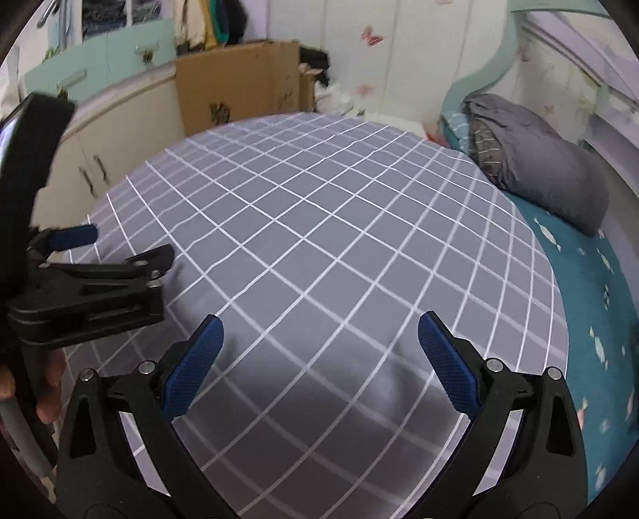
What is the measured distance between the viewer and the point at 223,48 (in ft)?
2.05

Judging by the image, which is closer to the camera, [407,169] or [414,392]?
[414,392]

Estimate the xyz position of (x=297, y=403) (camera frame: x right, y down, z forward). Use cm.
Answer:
(-1.3, 8.5, 11.4)

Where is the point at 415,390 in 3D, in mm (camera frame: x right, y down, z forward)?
(56, 84, 119)

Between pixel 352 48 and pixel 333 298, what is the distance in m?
1.47

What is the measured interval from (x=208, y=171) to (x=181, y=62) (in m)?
0.85

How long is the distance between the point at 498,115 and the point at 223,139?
3.838 ft

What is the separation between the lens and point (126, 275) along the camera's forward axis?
0.10 meters

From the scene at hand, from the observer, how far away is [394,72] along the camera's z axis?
3.611ft

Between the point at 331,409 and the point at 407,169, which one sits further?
the point at 407,169

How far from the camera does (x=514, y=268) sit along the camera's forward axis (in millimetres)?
180

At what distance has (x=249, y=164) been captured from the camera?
0.27 metres

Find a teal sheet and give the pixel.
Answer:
(591,304)

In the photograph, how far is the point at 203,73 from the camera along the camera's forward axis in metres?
0.68

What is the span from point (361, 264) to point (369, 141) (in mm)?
222

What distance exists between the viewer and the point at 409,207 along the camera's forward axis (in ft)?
0.75

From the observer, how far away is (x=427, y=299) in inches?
6.34

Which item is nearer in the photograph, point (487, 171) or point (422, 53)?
point (487, 171)
